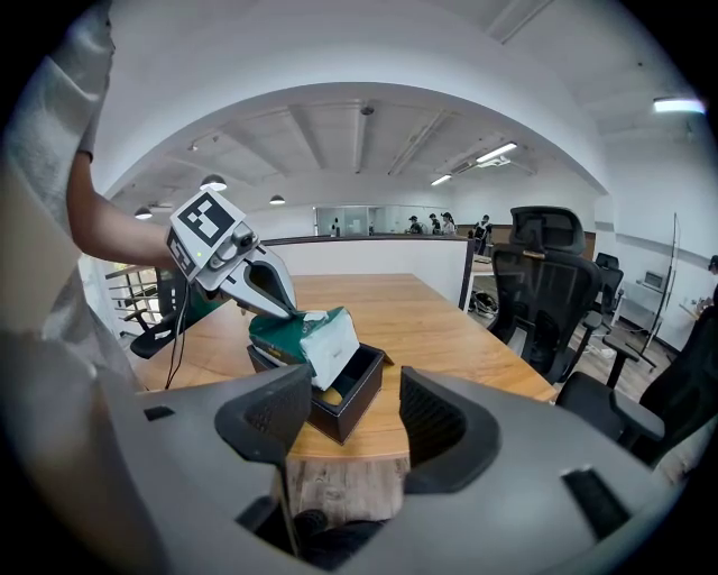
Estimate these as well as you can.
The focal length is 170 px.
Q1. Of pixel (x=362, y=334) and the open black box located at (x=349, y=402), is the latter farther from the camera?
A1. No.

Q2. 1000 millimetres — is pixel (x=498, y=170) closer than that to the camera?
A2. No.

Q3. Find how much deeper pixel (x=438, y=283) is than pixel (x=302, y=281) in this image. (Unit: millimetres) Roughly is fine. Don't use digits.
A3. Two hundred twenty-eight millimetres.

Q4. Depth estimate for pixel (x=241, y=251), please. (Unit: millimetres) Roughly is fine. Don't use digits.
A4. One hundred ninety-six millimetres.

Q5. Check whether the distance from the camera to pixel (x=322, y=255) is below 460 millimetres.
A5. No.

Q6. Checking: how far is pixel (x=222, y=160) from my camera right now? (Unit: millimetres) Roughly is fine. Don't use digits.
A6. Three thousand three hundred sixty-four millimetres.

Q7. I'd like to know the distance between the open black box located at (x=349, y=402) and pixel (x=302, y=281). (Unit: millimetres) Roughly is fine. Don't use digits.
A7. Eight hundred eighty-eight millimetres.

